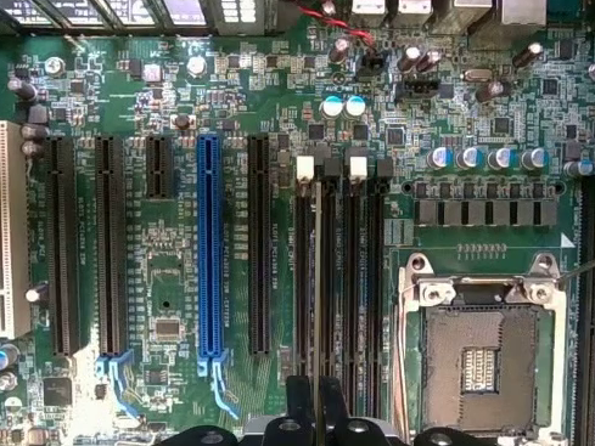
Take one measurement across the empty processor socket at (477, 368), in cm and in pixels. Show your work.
True span ≈ 4.8 cm
Edge pixels: (426, 367), (534, 371)
Apparent span = √((534 − 426)² + (371 − 367)²) = 108 px
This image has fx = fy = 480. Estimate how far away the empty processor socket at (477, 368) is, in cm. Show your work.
Distance = focal length × true span / apparent span = 480 × 4.8 / 108 = 21.3 cm
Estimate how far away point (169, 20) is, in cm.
18.8
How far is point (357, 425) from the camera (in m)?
0.111
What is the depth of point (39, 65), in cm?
19.6
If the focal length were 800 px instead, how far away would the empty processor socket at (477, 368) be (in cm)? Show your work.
Distance = focal length × true span / apparent span = 800 × 4.8 / 108 = 35.6 cm
